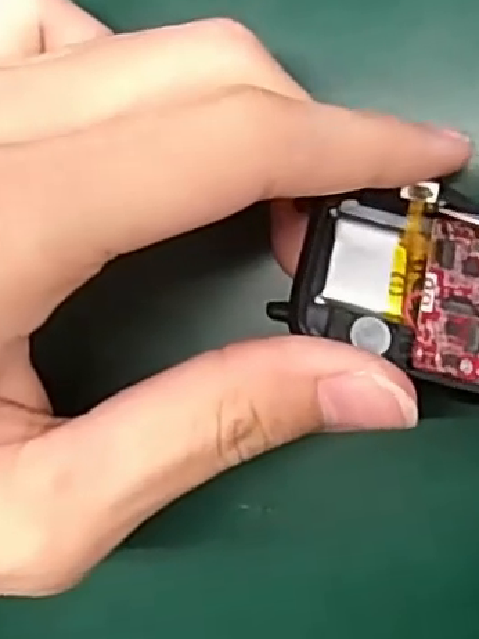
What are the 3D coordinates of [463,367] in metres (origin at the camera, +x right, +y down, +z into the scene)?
(0.040, 0.008, 0.151)

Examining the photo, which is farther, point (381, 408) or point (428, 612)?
point (428, 612)

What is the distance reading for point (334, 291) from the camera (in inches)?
6.00

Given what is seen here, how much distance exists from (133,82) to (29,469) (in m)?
0.065

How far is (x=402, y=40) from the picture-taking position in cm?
16.6

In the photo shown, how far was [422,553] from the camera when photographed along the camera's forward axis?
0.575 ft

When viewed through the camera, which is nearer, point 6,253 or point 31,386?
point 6,253

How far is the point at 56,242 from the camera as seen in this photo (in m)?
0.120

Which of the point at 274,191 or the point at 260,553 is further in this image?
the point at 260,553

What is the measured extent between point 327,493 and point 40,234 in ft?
0.292

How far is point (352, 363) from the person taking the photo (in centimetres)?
13.8

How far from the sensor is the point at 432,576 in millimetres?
175

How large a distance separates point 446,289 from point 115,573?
9.4 centimetres

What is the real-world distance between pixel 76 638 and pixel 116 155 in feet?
0.377

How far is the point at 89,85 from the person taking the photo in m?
0.133

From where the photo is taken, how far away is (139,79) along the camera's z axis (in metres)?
0.135

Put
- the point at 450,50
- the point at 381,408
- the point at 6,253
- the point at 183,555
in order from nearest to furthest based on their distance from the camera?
1. the point at 6,253
2. the point at 381,408
3. the point at 450,50
4. the point at 183,555

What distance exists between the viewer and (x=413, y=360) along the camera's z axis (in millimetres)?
150

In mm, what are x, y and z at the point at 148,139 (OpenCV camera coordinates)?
(-13, -27, 123)

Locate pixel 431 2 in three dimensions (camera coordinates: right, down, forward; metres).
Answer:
(0.039, -0.064, 0.164)

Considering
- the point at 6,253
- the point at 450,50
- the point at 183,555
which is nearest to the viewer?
the point at 6,253

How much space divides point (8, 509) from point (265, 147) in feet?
0.229
